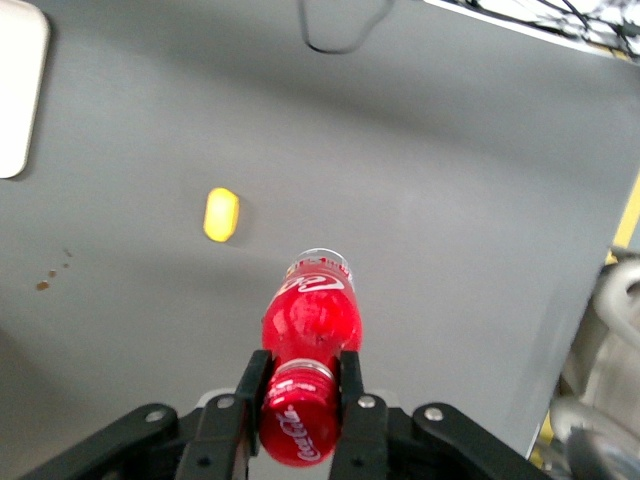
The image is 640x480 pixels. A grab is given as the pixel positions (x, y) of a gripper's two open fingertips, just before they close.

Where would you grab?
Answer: [[204, 210], [243, 218]]

